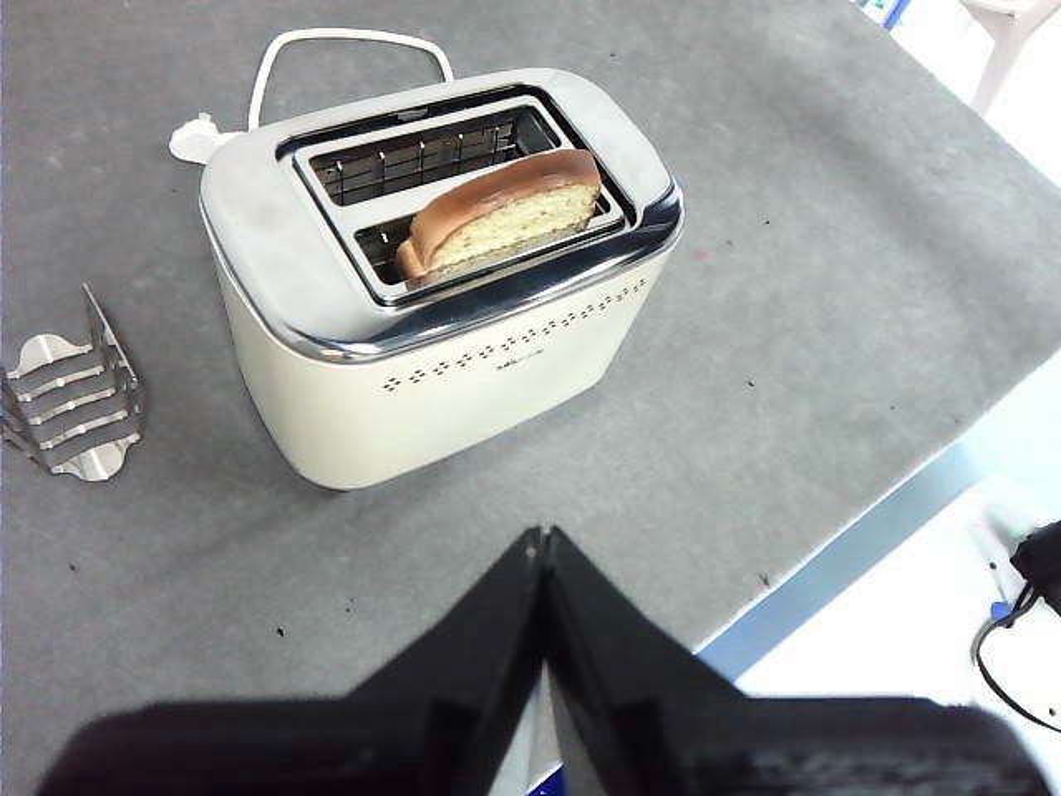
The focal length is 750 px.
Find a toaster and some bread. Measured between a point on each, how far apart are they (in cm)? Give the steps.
Toaster: at (377, 373), depth ~ 35.4 cm
Bread: at (503, 211), depth ~ 35.0 cm
Offset in the image plane ~ 9.6 cm
Depth offset = 35.4 - 35.0 = 0.4 cm
Total distance = sqrt(offset in the image plane**2 + depth offset**2) = sqrt(9.6**2 + 0.4**2) = 9.6 cm
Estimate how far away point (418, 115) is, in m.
0.42
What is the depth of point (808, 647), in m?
0.51
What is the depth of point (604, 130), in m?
0.45
